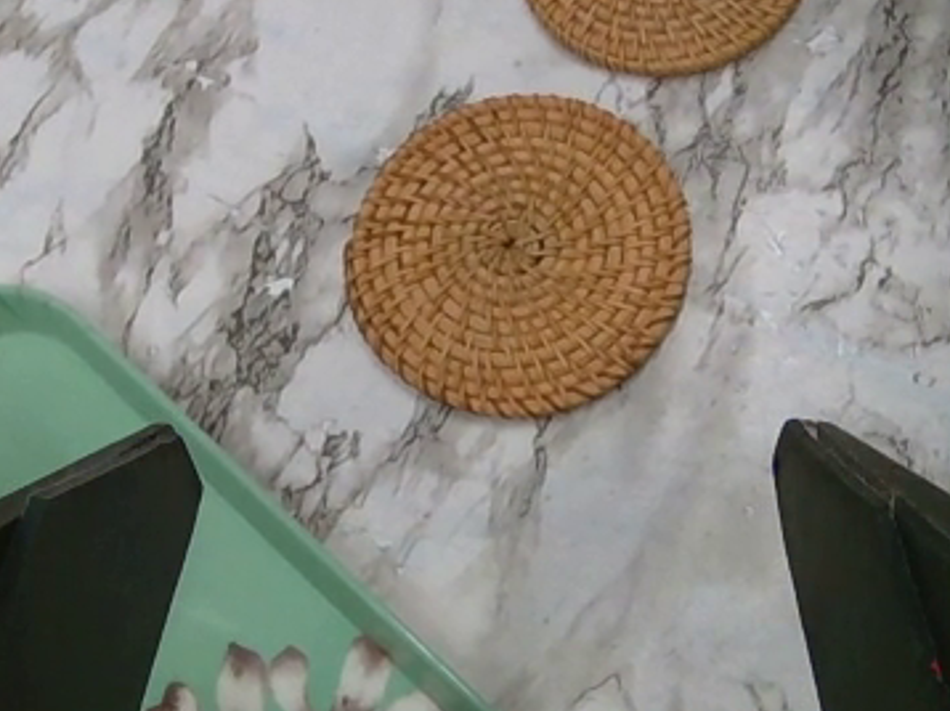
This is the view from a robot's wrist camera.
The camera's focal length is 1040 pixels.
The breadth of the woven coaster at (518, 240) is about 107 millimeters.
